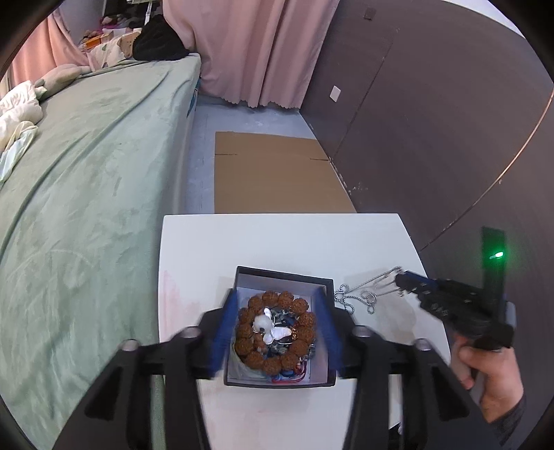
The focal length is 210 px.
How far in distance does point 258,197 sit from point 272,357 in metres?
0.819

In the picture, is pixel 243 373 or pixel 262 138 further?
pixel 262 138

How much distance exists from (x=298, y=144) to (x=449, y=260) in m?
1.091

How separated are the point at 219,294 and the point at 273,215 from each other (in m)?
0.147

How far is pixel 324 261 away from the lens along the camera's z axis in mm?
306

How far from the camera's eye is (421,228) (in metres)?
0.672

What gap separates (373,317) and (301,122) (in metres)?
1.569

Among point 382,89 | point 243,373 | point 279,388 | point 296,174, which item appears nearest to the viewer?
point 279,388

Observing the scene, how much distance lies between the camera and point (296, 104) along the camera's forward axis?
1459mm

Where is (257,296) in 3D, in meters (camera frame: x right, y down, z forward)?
(-0.021, 0.067, 0.231)

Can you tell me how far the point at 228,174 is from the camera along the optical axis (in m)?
0.990

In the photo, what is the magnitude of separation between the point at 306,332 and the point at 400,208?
77.5 centimetres

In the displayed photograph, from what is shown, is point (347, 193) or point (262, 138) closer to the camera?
point (347, 193)

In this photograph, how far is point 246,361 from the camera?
18.3 cm

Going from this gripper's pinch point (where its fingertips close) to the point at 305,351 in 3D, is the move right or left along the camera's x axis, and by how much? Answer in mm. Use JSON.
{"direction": "right", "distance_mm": 29}

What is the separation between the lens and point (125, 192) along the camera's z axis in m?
0.287

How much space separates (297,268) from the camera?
0.950 ft

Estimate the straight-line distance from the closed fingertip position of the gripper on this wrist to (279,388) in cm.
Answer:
10.3

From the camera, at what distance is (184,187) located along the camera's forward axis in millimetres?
682

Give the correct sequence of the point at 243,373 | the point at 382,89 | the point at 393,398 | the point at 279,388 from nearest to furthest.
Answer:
the point at 279,388 < the point at 243,373 < the point at 393,398 < the point at 382,89

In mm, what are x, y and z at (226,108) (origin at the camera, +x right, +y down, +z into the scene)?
(-380, -981, 1372)

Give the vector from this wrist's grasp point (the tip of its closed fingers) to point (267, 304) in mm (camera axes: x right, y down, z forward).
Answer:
(-10, 39, 94)

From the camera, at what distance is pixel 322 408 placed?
19.0 centimetres

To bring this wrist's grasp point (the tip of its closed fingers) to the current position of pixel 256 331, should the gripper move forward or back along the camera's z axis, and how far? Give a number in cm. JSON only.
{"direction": "forward", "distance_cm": 7.5}

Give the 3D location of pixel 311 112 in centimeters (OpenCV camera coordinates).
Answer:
(25.8, -94.0, 139.1)

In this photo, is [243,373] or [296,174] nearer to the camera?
[243,373]

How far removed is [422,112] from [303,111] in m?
1.131
